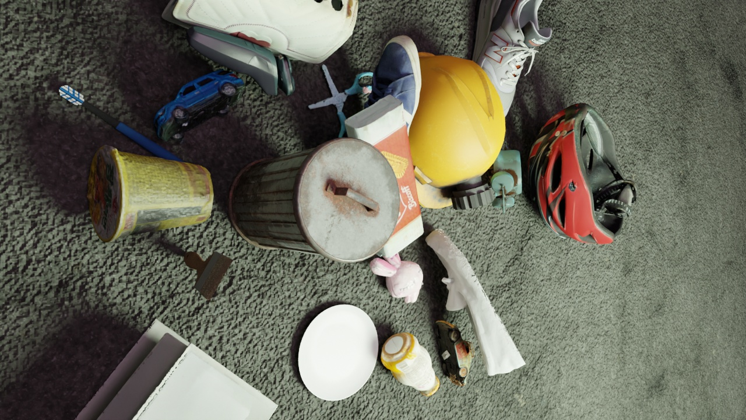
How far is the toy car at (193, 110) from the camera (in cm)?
63.0
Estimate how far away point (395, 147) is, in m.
0.690
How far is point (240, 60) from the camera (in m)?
0.608
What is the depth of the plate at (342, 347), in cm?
76.6
